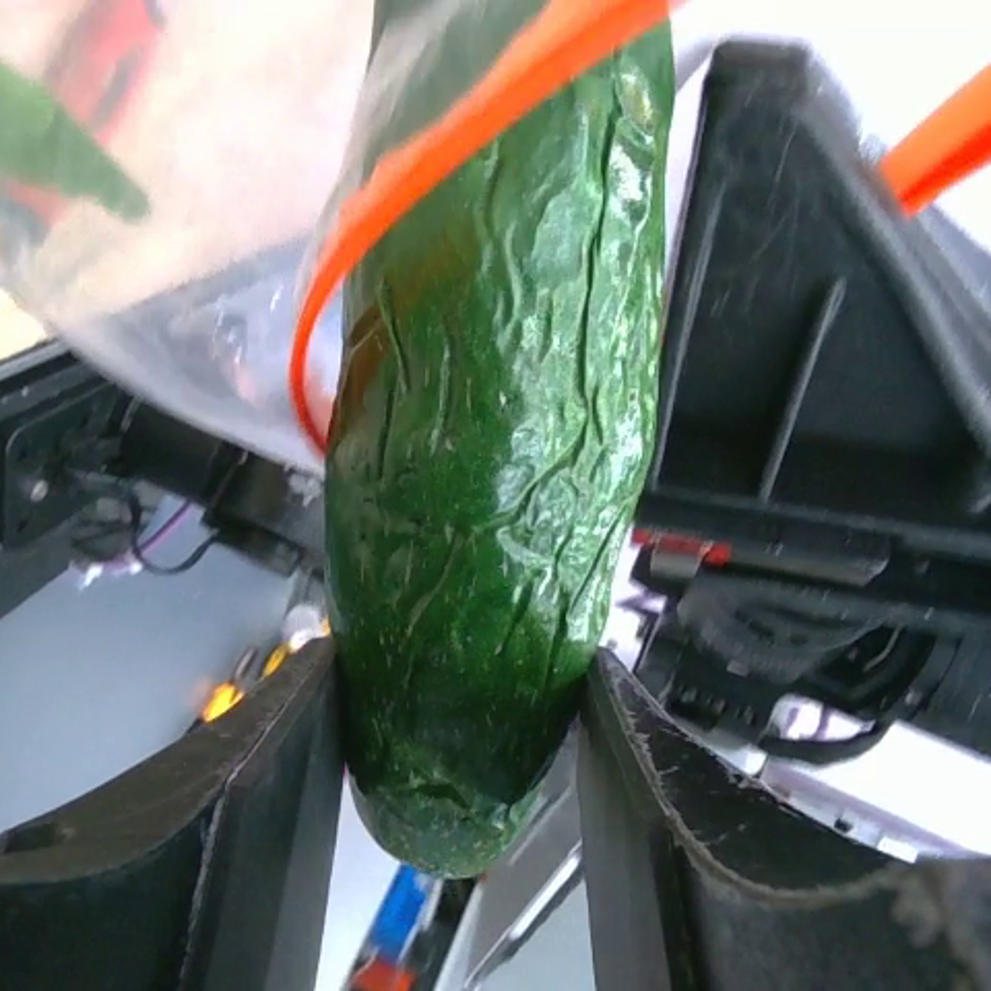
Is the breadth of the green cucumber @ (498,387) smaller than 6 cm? Yep.
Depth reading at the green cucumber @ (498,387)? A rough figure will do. Depth: 11 cm.
